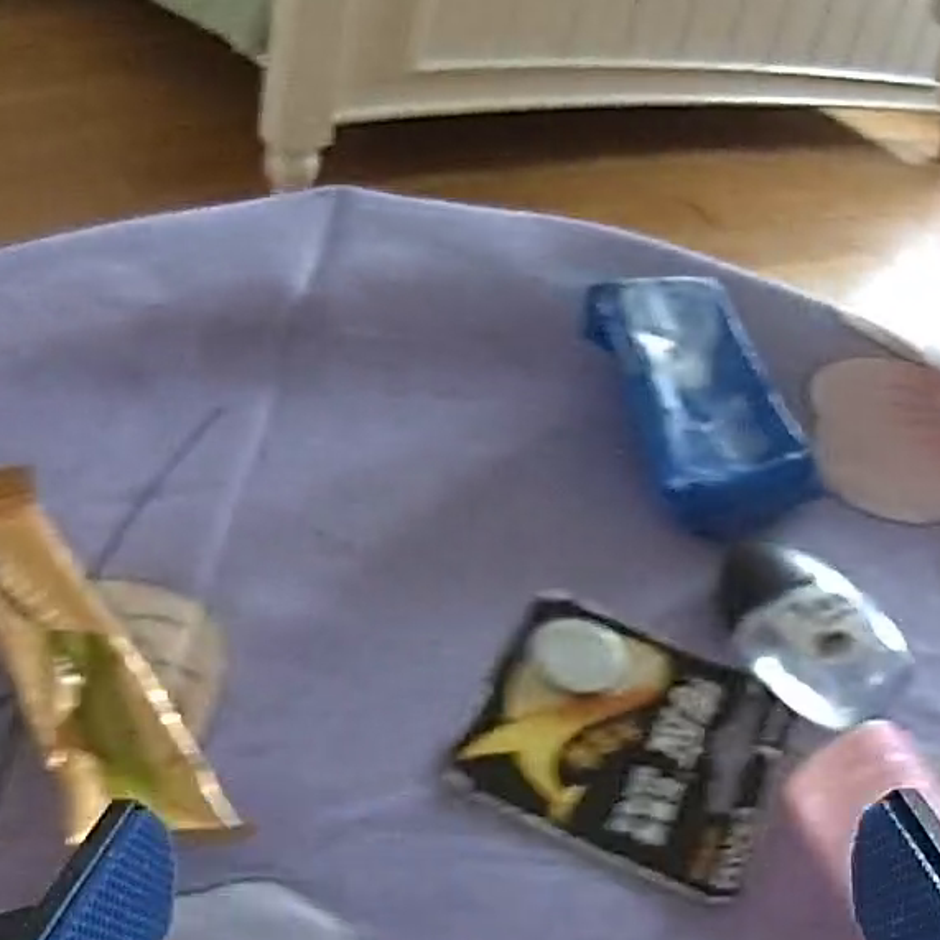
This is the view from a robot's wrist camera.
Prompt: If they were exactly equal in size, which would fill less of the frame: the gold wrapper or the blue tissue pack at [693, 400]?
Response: The blue tissue pack.

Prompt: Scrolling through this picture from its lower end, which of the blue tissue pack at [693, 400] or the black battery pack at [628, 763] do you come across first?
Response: The black battery pack.

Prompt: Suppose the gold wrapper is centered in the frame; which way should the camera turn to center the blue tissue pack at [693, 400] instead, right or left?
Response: Right.

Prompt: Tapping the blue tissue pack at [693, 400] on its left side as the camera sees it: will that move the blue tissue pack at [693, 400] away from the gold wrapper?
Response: Yes.

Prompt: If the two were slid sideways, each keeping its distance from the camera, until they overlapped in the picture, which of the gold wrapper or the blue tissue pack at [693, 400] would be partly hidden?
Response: The blue tissue pack.

